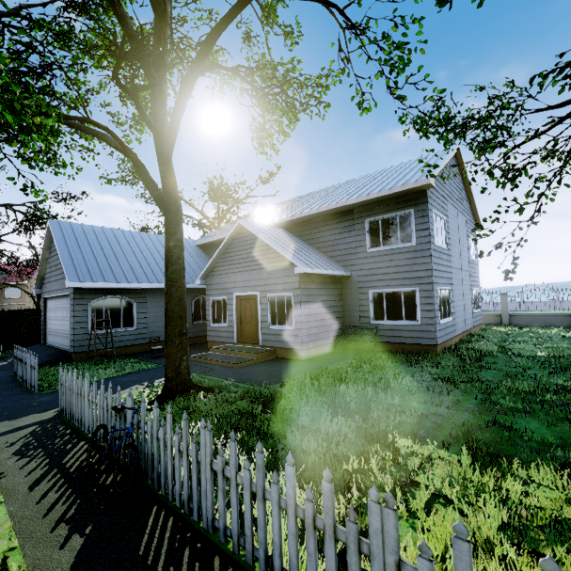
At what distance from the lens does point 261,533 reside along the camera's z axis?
2.70 metres

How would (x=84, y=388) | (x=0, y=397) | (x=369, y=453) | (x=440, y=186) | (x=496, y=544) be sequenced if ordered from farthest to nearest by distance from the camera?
(x=440, y=186) → (x=0, y=397) → (x=84, y=388) → (x=369, y=453) → (x=496, y=544)

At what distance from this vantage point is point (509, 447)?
162 inches

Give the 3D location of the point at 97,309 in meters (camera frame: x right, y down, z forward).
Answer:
(-8.34, 1.04, 13.49)

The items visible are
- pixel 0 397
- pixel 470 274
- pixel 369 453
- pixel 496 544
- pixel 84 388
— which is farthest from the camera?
pixel 470 274

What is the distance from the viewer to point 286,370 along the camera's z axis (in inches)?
386

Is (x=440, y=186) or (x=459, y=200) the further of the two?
(x=459, y=200)

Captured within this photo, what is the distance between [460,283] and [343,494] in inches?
528

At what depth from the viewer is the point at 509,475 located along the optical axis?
11.5 feet

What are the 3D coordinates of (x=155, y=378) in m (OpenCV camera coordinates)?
(-4.07, 2.92, 9.52)

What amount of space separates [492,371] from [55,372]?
14590 millimetres

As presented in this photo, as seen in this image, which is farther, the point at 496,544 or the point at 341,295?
the point at 341,295

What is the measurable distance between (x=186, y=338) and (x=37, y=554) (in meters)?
4.91

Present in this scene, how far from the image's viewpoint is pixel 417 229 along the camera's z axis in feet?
37.0

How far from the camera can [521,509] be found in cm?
301

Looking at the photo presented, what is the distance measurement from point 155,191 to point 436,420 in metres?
8.16

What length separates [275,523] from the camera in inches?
102

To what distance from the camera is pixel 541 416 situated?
529 centimetres

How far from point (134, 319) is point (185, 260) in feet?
16.0

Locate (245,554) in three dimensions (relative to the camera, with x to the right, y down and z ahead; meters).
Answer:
(-0.38, 2.57, 2.90)

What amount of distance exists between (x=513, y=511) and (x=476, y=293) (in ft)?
56.6

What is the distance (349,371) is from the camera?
8.49 metres

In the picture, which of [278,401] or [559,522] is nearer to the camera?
[559,522]
